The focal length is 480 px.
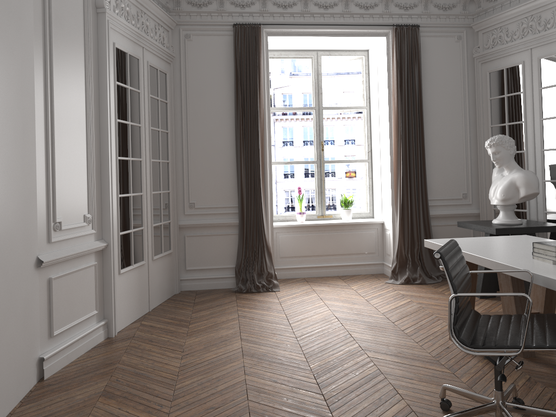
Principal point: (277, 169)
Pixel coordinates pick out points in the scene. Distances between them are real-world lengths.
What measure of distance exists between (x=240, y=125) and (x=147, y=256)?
184 centimetres

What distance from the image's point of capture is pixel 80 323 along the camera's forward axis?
367 cm

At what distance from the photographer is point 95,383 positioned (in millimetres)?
3092

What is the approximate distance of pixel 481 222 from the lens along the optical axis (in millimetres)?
5093

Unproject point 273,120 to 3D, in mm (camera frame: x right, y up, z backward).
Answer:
(-79, 961, -9364)

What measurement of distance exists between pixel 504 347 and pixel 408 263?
369cm

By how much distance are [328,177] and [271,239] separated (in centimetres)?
391

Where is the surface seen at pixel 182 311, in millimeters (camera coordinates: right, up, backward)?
(-940, -1399, -4732)

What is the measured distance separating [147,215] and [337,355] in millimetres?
2343

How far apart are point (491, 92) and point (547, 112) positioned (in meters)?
0.82

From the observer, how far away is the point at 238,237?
18.8 feet

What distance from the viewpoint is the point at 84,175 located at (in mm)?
3794

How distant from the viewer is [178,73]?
18.6 ft

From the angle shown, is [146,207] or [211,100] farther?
[211,100]

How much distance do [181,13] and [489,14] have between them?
12.2 ft

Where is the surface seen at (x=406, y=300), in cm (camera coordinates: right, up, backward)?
(132, -134, -490)

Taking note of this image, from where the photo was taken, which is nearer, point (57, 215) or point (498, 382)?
point (498, 382)

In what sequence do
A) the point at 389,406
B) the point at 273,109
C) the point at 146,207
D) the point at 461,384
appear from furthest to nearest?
the point at 273,109 → the point at 146,207 → the point at 461,384 → the point at 389,406

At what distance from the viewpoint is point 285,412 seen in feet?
8.67

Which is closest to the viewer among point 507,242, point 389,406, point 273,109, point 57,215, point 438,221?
point 389,406

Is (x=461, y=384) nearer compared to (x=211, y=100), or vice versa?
(x=461, y=384)

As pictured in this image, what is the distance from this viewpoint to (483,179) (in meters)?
5.93

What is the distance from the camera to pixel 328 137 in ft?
31.1
